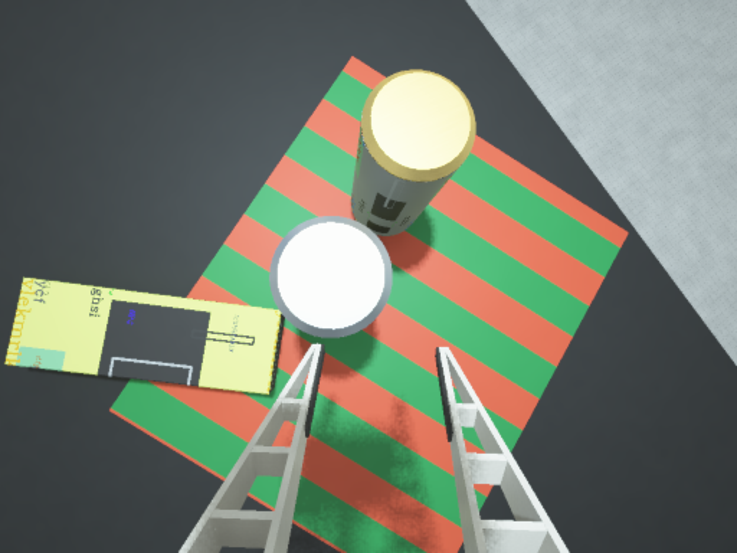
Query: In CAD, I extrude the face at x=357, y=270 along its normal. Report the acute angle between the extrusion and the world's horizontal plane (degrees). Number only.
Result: 90
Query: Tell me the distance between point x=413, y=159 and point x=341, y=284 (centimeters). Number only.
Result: 6
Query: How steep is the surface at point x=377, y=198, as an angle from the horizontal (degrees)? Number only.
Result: 90
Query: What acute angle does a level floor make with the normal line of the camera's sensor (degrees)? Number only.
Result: 83
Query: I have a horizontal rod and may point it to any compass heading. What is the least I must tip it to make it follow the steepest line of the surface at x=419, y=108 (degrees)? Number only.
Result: 0
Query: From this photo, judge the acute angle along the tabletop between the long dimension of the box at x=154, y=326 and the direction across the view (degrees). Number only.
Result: 7
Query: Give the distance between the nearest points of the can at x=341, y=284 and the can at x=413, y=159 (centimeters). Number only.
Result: 3
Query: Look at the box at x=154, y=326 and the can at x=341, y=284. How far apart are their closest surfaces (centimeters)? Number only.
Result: 1
